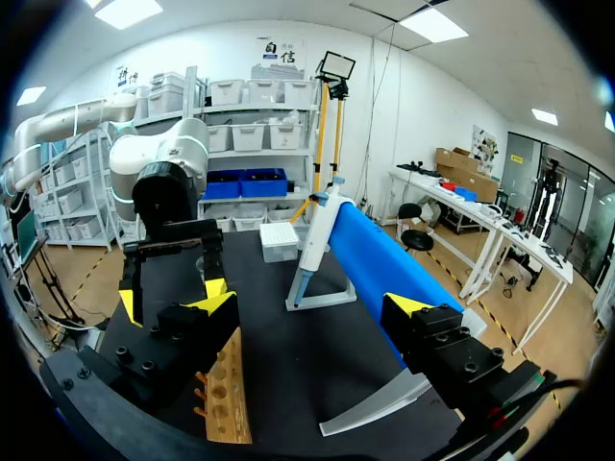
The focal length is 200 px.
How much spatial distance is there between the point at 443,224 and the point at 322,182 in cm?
210.9

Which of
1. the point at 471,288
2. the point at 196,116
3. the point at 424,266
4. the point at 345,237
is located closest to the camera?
the point at 345,237

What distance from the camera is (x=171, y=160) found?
22.6cm

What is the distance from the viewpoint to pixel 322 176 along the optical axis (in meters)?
2.402

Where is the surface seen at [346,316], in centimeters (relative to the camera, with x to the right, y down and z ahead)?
(7.7, 20.4, 41.1)

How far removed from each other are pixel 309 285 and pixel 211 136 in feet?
5.024

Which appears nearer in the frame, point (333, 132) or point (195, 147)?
point (195, 147)

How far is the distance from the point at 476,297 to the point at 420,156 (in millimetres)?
2191

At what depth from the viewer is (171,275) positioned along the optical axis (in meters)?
0.473

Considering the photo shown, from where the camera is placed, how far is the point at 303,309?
42.7 cm

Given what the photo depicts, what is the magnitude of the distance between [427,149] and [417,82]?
1.079 meters

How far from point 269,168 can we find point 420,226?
6.001 ft

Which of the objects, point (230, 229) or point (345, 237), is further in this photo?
point (230, 229)

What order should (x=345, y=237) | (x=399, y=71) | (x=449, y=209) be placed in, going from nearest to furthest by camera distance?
(x=345, y=237) < (x=399, y=71) < (x=449, y=209)

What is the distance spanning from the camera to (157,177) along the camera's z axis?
151 mm

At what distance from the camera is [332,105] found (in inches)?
80.55

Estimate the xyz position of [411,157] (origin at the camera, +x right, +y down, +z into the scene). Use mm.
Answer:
(1485, -997, 2636)

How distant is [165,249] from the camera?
0.644 feet

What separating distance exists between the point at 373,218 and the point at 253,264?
2545 mm

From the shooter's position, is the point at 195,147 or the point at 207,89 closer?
the point at 195,147

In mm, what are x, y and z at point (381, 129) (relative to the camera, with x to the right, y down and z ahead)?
(911, -1249, 2351)

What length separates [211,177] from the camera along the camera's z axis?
6.368 feet

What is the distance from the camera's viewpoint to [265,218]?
1.916 meters
